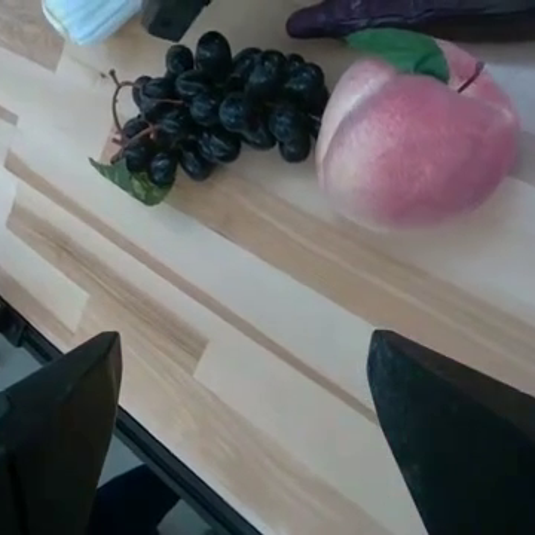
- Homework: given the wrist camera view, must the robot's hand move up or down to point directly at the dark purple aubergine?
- up
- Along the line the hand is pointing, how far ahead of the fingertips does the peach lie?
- 86 mm
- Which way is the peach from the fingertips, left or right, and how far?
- 70 mm to the right
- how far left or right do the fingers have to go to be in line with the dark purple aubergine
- 101 mm to the right
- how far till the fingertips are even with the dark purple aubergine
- 138 mm
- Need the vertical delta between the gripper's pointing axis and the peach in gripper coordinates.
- 35 mm up
